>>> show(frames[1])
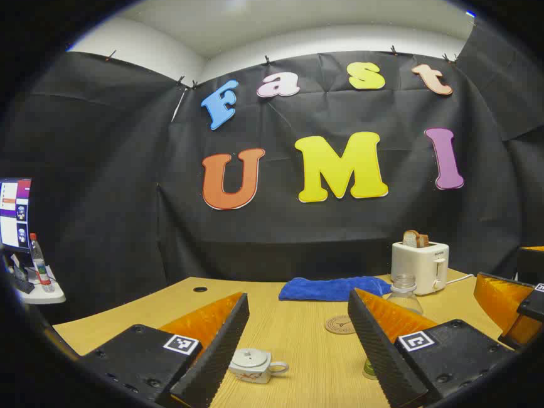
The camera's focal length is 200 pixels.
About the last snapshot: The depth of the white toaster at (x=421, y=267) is 39.8 cm.
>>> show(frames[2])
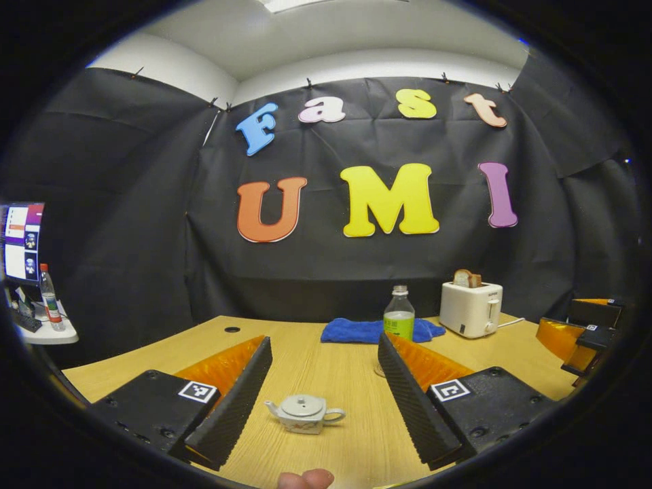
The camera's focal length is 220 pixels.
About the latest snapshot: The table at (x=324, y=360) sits 46.1 cm from the camera.
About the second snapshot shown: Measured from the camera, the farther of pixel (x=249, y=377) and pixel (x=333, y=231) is pixel (x=333, y=231).
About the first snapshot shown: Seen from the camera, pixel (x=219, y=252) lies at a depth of 85.0 cm.
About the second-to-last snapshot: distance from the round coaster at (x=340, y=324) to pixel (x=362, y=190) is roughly 53.4 cm
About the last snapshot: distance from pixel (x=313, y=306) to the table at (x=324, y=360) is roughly 32.4 cm
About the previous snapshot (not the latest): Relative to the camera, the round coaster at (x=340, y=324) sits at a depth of 36.6 cm.
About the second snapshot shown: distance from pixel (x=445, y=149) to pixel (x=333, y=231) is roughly 61.3 cm
